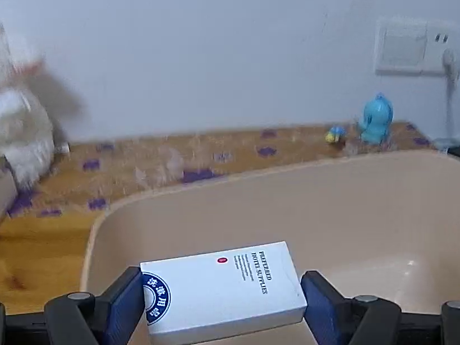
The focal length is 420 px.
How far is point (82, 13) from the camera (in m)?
0.536
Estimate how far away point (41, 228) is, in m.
0.448
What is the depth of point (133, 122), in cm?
63.2
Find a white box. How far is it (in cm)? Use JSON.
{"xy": [224, 297], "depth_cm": 13.9}
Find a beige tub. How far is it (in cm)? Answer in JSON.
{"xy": [336, 204], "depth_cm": 33.1}
